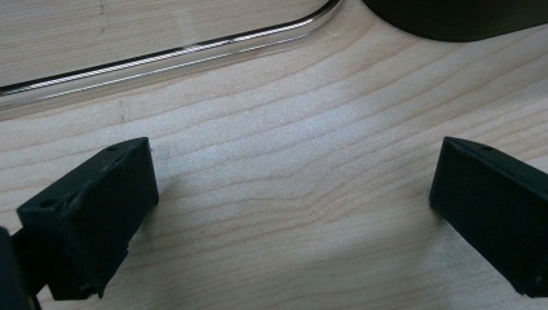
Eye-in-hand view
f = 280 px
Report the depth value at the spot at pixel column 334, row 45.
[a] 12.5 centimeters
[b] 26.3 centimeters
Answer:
[a]
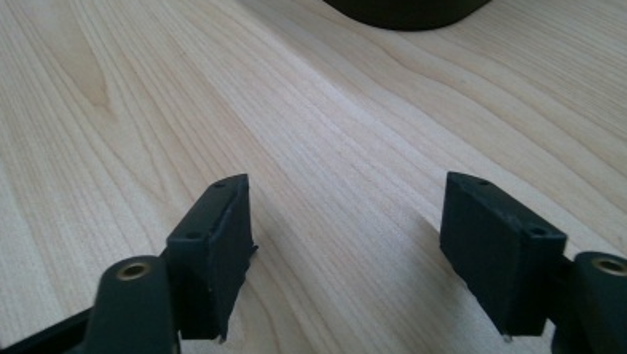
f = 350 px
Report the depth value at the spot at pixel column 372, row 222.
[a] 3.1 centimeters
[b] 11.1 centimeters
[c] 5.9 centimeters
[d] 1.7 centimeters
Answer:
[b]
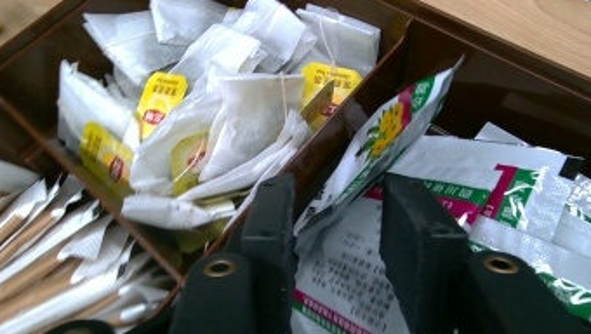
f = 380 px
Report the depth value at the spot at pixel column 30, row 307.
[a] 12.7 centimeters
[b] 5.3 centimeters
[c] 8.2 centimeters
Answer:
[a]
